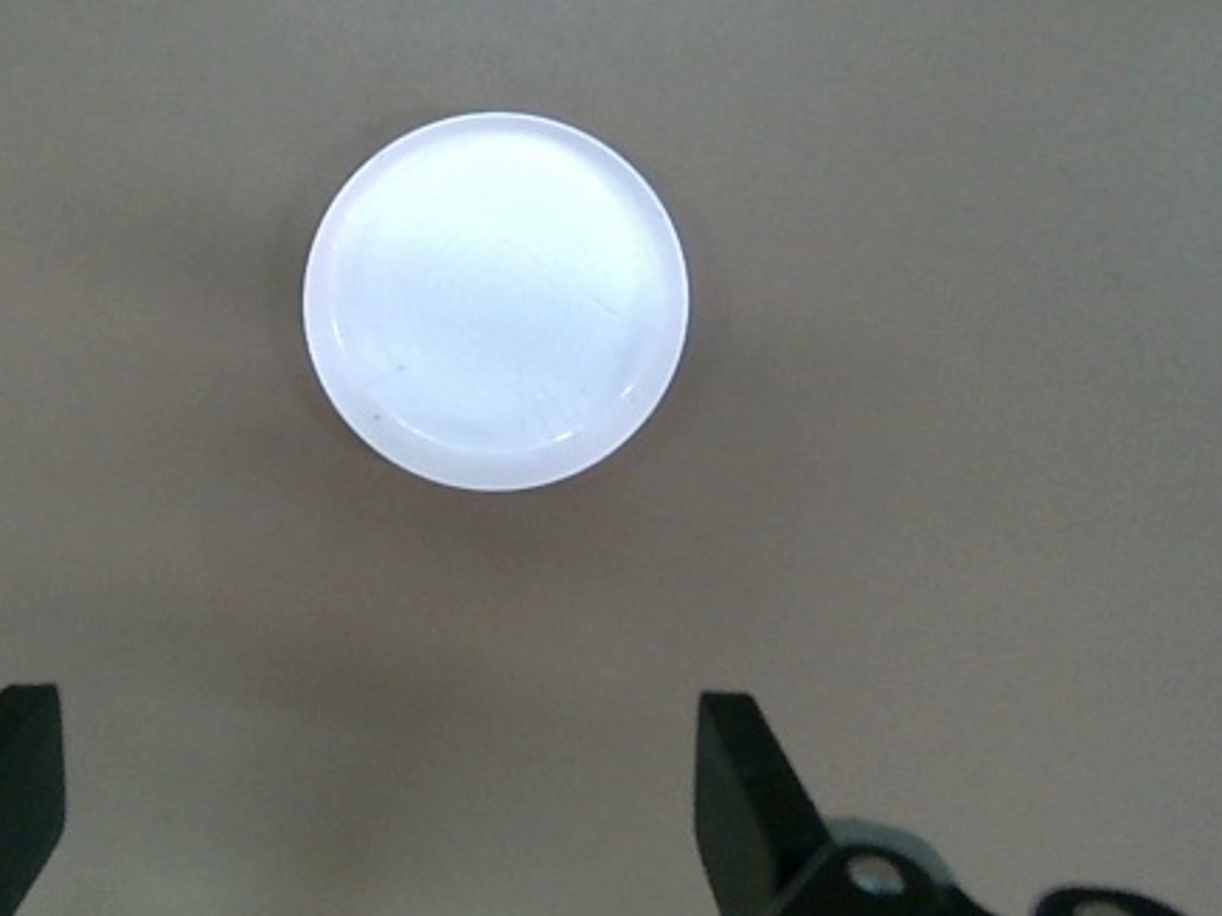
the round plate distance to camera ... 53.5 cm
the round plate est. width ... 18.5 cm
